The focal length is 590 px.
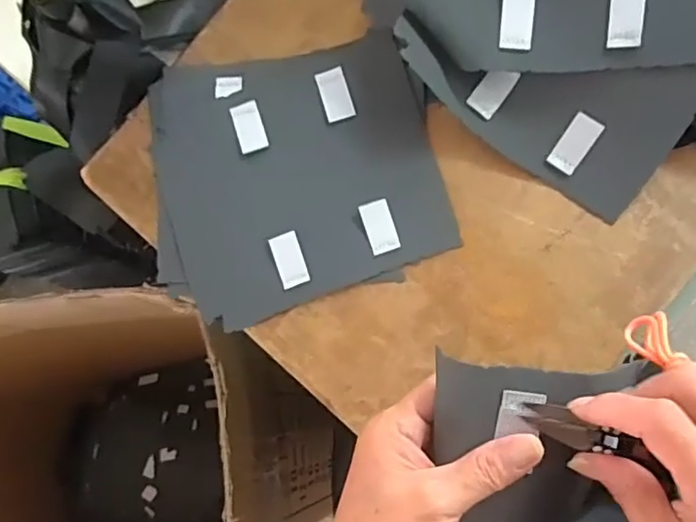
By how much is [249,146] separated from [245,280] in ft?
0.324

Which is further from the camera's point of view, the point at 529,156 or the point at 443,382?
the point at 529,156

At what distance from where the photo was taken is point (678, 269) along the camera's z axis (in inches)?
14.75

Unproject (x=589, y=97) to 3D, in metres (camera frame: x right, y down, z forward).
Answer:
(0.161, -0.106, 0.389)

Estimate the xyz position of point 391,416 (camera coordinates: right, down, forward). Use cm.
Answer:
(2.0, 7.0, 25.6)

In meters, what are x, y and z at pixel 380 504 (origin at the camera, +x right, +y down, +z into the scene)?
(0.014, 0.103, 0.235)

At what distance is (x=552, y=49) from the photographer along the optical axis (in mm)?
387

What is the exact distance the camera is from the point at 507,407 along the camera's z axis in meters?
0.246

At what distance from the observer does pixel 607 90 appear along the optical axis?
384 millimetres

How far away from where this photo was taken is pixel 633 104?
0.376 m

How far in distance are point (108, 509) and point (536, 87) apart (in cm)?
103.1

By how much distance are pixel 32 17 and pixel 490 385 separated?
415 mm

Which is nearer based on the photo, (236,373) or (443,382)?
(443,382)

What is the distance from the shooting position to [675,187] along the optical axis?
389 mm

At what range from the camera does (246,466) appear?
2.084 feet

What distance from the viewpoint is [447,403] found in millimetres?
251

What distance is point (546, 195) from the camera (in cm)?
40.3

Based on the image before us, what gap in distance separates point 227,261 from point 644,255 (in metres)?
0.292

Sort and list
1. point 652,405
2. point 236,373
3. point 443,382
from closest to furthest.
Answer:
1. point 652,405
2. point 443,382
3. point 236,373

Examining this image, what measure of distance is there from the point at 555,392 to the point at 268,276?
0.788 ft

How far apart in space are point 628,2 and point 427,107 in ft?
0.467

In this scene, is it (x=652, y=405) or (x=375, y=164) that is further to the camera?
(x=375, y=164)

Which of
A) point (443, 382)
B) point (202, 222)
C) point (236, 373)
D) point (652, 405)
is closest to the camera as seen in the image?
point (652, 405)
